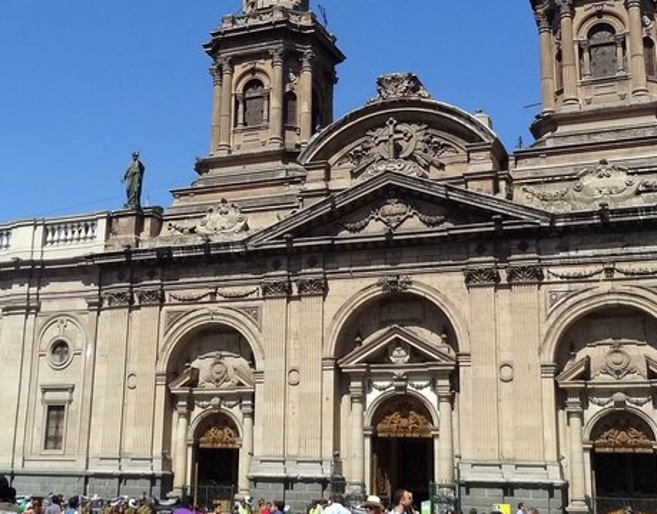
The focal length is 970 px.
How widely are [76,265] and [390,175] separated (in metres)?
13.7

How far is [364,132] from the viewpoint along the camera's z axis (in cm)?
3827

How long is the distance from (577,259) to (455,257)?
4147mm

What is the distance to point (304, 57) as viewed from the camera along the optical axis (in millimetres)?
44546

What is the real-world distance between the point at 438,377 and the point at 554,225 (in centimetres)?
666

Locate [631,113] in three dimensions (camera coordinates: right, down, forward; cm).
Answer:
(1113, -531, 3663)

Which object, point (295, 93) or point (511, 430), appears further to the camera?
point (295, 93)

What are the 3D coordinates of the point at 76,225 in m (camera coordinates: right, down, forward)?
(-10.80, -1.34, 40.58)

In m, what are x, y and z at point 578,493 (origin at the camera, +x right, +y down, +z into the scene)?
(8.00, 7.59, 32.46)

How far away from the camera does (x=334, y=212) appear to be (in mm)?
36612

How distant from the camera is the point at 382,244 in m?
36.0

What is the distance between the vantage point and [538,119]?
37.9m

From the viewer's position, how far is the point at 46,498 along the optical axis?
35.9 metres

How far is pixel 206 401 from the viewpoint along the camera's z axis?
1484 inches

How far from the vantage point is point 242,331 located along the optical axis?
123ft

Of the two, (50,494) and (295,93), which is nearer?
(50,494)

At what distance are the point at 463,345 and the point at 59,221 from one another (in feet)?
59.3

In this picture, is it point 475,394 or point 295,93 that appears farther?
point 295,93

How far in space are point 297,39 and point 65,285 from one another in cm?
1554

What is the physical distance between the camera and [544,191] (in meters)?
35.2

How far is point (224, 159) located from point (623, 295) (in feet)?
60.0
